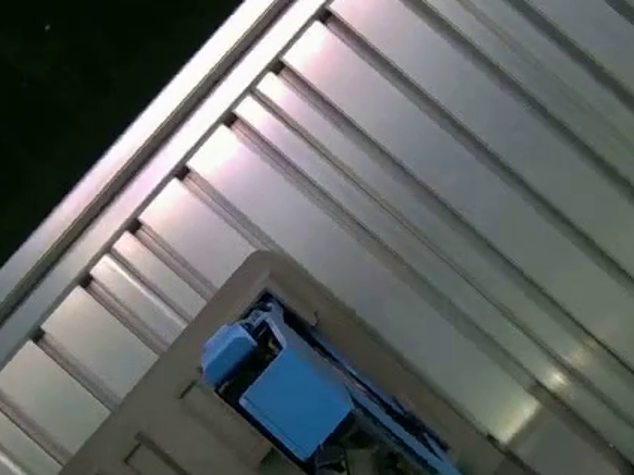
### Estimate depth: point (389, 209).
~0.329m

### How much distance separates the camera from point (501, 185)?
~0.331m

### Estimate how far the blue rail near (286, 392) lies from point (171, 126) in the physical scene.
~0.207m

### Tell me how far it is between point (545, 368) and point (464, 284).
~0.065m

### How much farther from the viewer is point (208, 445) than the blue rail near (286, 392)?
~0.145m

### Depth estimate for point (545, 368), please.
~0.330m

